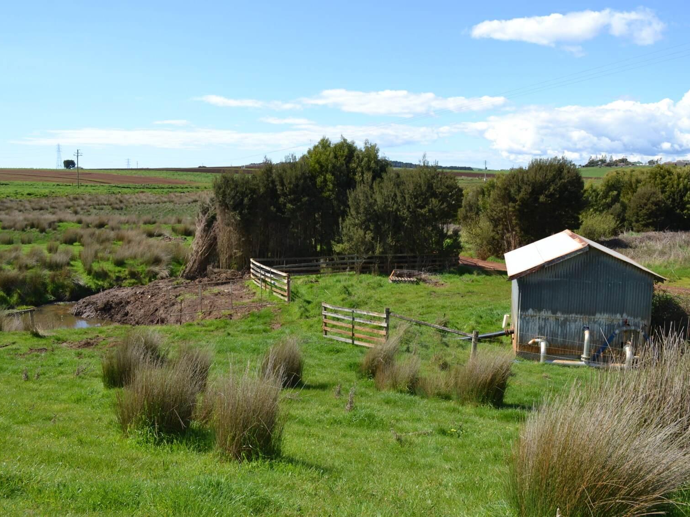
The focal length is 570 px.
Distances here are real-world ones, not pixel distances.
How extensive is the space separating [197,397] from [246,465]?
242cm

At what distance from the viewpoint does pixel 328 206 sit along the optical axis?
33.5 metres

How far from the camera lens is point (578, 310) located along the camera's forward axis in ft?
58.7

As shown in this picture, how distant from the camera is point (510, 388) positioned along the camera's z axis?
40.9ft

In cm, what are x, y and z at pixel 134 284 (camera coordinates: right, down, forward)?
(-1121, 137, 3035)

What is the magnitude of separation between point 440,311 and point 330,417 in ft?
42.1

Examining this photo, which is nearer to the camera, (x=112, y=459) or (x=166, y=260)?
(x=112, y=459)

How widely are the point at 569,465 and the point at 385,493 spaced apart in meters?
2.15

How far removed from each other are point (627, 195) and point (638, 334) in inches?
1440

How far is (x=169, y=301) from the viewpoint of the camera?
25269 mm

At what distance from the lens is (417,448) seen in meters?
7.92

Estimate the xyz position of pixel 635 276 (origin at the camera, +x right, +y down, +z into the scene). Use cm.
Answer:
(901, 57, 1757)

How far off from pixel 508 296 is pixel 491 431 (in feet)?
55.8

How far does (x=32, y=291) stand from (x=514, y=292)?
71.1ft

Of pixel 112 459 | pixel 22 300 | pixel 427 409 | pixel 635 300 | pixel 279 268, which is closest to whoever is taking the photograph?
pixel 112 459

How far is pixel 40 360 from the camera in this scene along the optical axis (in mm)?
14362

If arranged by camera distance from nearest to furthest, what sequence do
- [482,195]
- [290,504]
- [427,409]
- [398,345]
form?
[290,504] → [427,409] → [398,345] → [482,195]

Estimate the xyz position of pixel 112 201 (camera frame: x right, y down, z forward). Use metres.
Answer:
(-25.95, -6.34, 63.65)

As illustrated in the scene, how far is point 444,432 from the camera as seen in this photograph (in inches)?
349

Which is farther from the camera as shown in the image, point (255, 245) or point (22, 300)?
point (255, 245)

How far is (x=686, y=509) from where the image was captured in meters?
4.63

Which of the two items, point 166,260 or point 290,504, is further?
point 166,260

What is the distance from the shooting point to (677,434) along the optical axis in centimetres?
515
